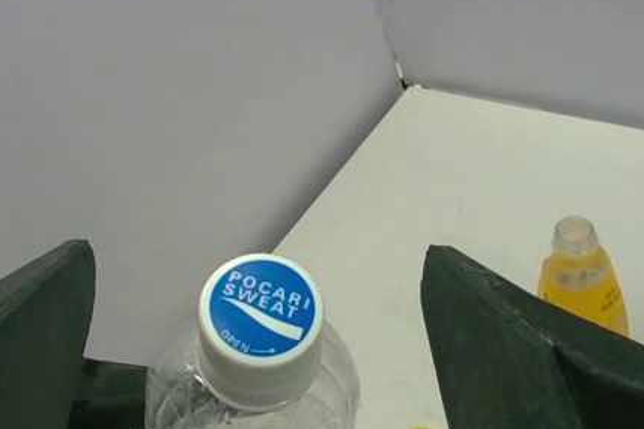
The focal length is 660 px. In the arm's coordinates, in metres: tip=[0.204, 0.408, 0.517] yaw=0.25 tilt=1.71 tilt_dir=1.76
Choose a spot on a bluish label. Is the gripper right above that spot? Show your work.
Bluish label: at (262, 307)
Going straight down, the gripper lands at: (271, 275)
Offset right in the picture ≈ -0.003 m
Offset up in the picture ≈ -0.007 m
Picture right, in the arm's axes = (cos(yaw), sin(yaw)) = (cos(0.25), sin(0.25)) = (0.969, 0.247)
Picture up, in the arm's axes = (-sin(yaw), cos(yaw)) = (-0.247, 0.969)
Move = offset right · picture right + offset up · picture up = -0.003 · (0.969, 0.247) + (-0.007) · (-0.247, 0.969) = (-0.001, -0.008) m
Goal = tip + move = (0.204, 0.408) + (-0.001, -0.008) = (0.203, 0.400) m
Distance to move = √((-0.001)² + (-0.008)²) = 0.008 m
Lined up (within 0.02 m)? 0.008 < 0.02, so yes
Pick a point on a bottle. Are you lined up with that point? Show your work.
Bottle: at (253, 375)
Going straight down, the gripper lands at: (271, 275)
Offset right in the picture ≈ -0.008 m
Offset up in the picture ≈ -0.020 m
Picture right, in the arm's axes = (cos(yaw), sin(yaw)) = (cos(0.25), sin(0.25)) = (0.969, 0.247)
Picture up, in the arm's axes = (-sin(yaw), cos(yaw)) = (-0.247, 0.969)
Move = offset right · picture right + offset up · picture up = -0.008 · (0.969, 0.247) + (-0.020) · (-0.247, 0.969) = (-0.003, -0.021) m
Goal = tip + move = (0.204, 0.408) + (-0.003, -0.021) = (0.201, 0.387) m
Distance to move = √((-0.003)² + (-0.021)²) = 0.021 m
Lined up (within 0.02 m)? 0.021 ≥ 0.02, so no
